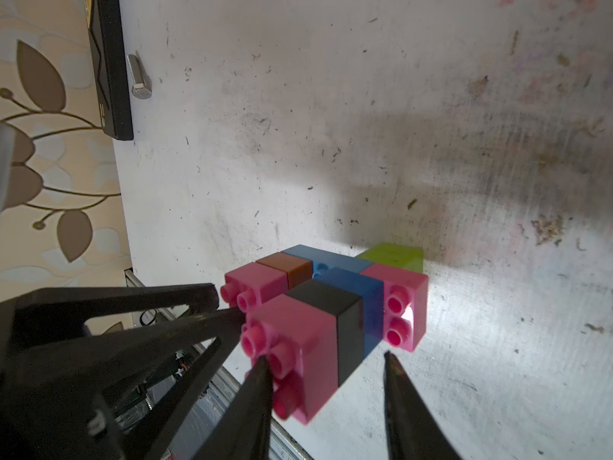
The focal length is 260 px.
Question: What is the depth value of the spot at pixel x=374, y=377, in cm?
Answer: 21.2 cm.

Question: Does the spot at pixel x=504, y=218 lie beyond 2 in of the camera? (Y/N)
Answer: Y.

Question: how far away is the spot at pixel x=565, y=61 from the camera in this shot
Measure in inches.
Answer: 4.1 in.

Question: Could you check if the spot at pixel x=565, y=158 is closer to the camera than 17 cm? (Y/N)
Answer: Y.

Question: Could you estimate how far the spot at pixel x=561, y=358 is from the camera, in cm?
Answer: 12.5 cm.

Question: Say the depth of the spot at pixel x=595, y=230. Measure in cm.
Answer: 10.7 cm.

